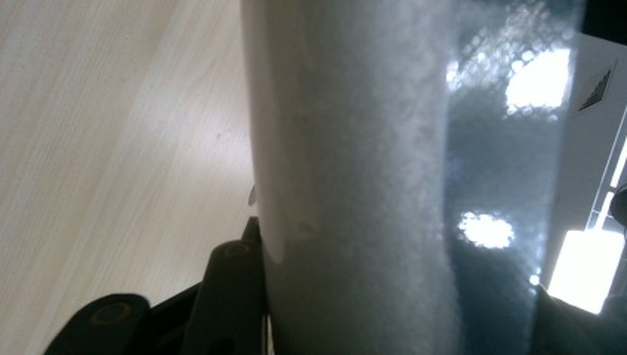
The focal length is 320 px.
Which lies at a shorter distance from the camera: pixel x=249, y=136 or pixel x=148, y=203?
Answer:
pixel x=148, y=203
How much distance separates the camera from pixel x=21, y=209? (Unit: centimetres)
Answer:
17.7
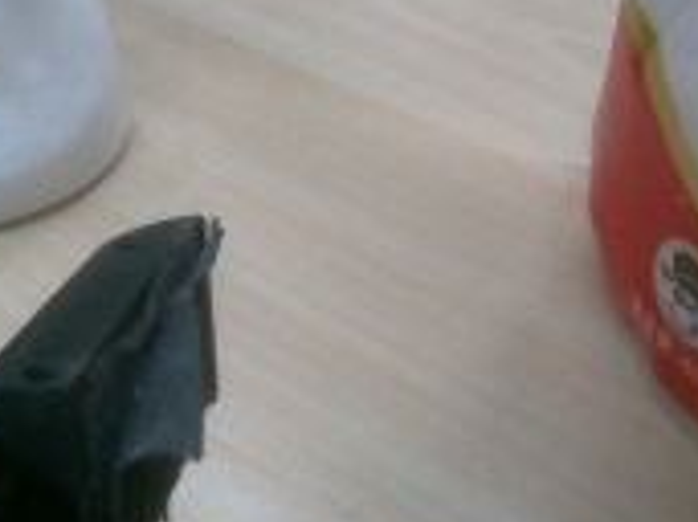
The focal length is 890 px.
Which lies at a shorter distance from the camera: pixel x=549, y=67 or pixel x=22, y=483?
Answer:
pixel x=22, y=483
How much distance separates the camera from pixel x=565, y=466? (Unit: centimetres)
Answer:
18.1
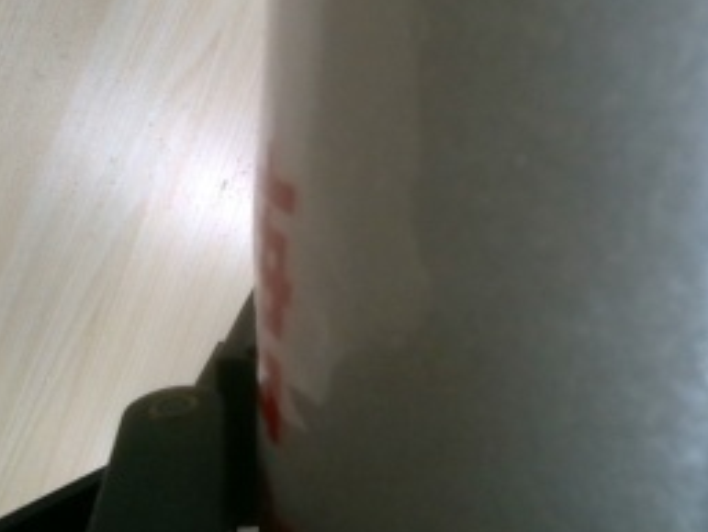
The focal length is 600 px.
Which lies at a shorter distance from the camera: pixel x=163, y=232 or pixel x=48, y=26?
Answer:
pixel x=48, y=26
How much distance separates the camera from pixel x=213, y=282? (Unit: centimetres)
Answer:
38.7
